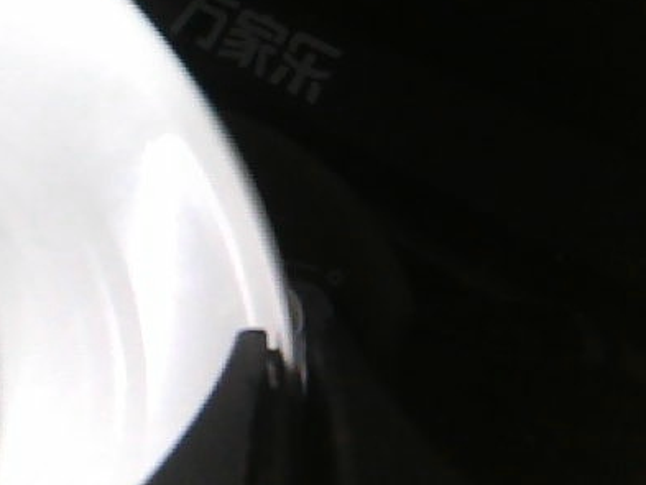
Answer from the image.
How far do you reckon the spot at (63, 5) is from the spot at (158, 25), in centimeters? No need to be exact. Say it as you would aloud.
Seven centimetres.
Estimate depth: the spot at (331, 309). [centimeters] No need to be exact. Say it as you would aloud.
Seventeen centimetres.
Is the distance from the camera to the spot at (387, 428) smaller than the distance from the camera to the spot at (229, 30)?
Yes.
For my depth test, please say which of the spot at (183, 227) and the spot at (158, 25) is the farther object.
The spot at (158, 25).
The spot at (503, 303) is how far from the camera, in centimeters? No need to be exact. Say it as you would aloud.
Eighteen centimetres.
